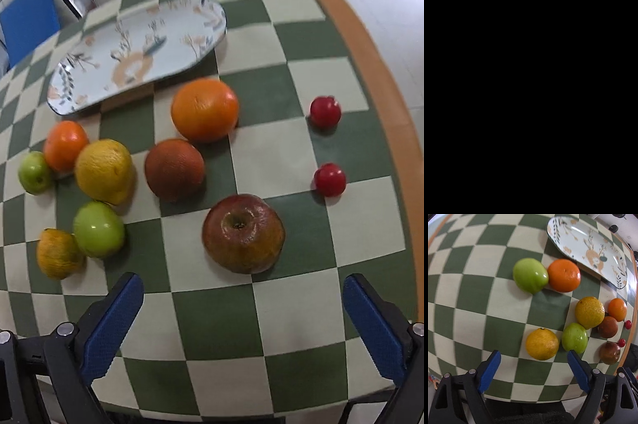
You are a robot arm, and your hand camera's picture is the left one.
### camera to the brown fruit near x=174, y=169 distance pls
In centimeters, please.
20.1 centimeters

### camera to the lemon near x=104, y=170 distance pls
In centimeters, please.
20.4 centimeters

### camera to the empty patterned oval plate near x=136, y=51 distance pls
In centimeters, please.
27.8 centimeters

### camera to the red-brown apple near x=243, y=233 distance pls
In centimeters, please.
17.9 centimeters

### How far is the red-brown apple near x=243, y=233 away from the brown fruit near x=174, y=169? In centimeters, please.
7.7 centimeters

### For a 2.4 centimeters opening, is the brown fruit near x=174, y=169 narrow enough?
No

